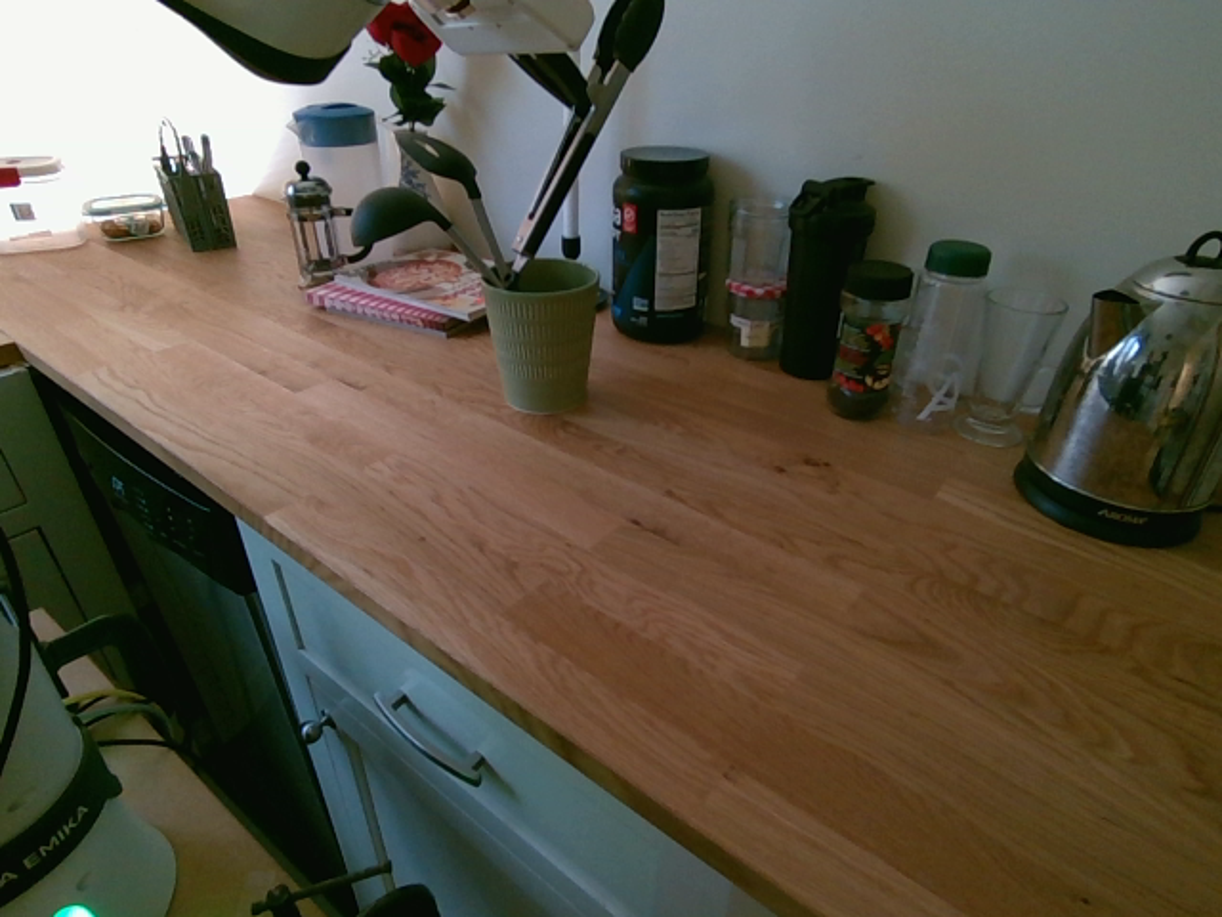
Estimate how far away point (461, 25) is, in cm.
66.6
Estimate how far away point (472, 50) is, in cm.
70.3
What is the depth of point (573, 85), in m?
0.705
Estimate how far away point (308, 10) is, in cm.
49.4
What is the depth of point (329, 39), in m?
0.516
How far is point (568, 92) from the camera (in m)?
0.703
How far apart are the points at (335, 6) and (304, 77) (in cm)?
5.9
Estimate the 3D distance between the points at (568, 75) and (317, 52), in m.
0.249
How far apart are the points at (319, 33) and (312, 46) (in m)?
0.012
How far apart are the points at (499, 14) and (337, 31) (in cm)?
15.6
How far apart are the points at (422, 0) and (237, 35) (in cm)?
16.3
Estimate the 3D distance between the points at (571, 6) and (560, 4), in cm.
1.1
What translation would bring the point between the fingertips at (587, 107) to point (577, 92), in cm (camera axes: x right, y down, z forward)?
-0.8, -0.3, -2.5
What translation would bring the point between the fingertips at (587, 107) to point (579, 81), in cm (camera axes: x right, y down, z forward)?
-0.6, -1.2, -2.9
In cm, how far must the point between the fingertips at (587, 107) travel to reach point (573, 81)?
3.7
